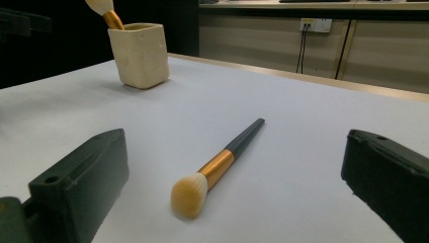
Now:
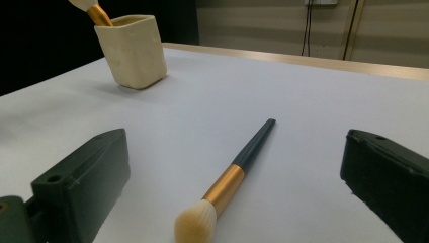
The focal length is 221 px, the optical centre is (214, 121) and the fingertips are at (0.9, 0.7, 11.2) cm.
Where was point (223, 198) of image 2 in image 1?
[214, 174]
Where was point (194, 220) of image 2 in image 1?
[189, 185]
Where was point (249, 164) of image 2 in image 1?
[239, 151]
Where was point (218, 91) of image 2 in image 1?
[215, 95]
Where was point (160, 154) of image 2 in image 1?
[159, 142]
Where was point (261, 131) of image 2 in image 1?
[251, 127]
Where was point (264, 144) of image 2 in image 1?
[254, 137]
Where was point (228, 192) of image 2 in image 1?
[219, 171]
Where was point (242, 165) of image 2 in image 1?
[233, 151]
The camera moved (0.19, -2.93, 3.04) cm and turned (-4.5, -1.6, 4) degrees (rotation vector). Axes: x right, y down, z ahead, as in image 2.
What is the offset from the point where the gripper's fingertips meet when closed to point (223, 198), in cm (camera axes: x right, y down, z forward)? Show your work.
In image 1: (214, 174)
Lens distortion: small
With the camera's turn undone = (214, 174) rotated by (4.5, 1.6, -4) degrees = (223, 156)
Parallax in y = 156 - 198 = -42 px
Pixels from centre = 156 - 121 = 35 px
Depth = (focal length * move down - pixels from centre * move ahead) / parallax = (221 * (-2.93) - 35 * 3.04) / (-42) = (-647.53 - 106.4) / (-42) = -753.93 / (-42) = 18.0 cm
Right of the camera = (x - centre x) * depth / focal length = (223 - 214) * 18.0 / 221 = 0.7 cm
Down from the camera = (y - centre y) * depth / focal length = (198 - 121) * 18.0 / 221 = 6.3 cm
Offset = (right, down, depth) - fingertips = (0.7, 6.3, 18.0) - (0.9, 0.7, 11.2) = (-0.2, 5.6, 6.8) cm
Between the fingers? no
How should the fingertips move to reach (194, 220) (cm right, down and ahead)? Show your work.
In image 1: (189, 185)
Lens distortion: small
With the camera's turn undone = (189, 185) rotated by (4.5, 1.6, -4) degrees = (199, 168)
Parallax in y = 168 - 220 = -52 px
Pixels from centre = 168 - 121 = 47 px
Depth = (focal length * move down - pixels from centre * move ahead) / parallax = (221 * (-2.93) - 47 * 3.04) / (-52) = (-647.53 - 142.88) / (-52) = -790.41 / (-52) = 15.2 cm
Right of the camera = (x - centre x) * depth / focal length = (194 - 214) * 15.2 / 221 = -1.4 cm
Down from the camera = (y - centre y) * depth / focal length = (220 - 121) * 15.2 / 221 = 6.8 cm
Offset = (right, down, depth) - fingertips = (-1.4, 6.8, 15.2) - (0.9, 0.7, 11.2) = (-2.3, 6.1, 4.0) cm
Between the fingers? no
